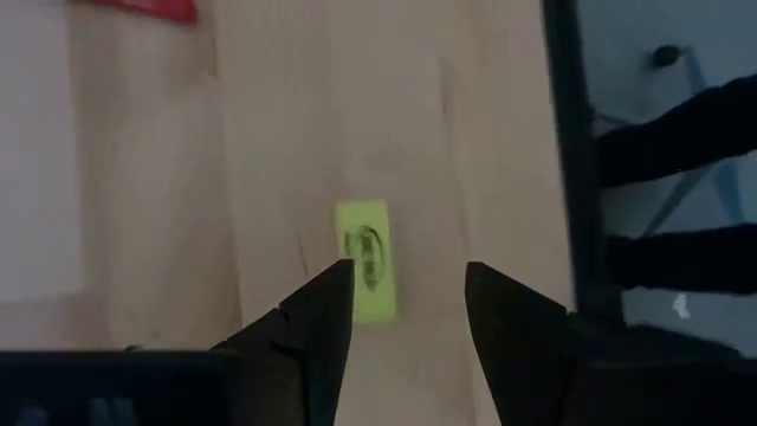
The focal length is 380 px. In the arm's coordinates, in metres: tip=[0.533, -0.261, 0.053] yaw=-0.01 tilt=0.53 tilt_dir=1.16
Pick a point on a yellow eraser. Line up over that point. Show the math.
Yellow eraser: pixel (364, 262)
Going straight down, the gripper lands at: (377, 278)
Error right in the image ≈ -0.006 m
Error up in the image ≈ 0.007 m
Image right, in the arm's axes = (cos(yaw), sin(yaw)) = (cos(-0.01), sin(-0.01)) = (1.000, -0.010)
Image up, in the arm's axes = (-sin(yaw), cos(yaw)) = (0.010, 1.000)
Move = error right · image right + error up · image up = -0.006 · (1.000, -0.010) + 0.007 · (0.010, 1.000) = (-0.006, 0.007) m
Target = tip + move = (0.533, -0.261) + (-0.006, 0.007) = (0.527, -0.254) m
Length of the move = √((-0.006)² + 0.007²) = 0.009 m
Lined up already (within 0.02 m)? 0.009 < 0.02, so yes
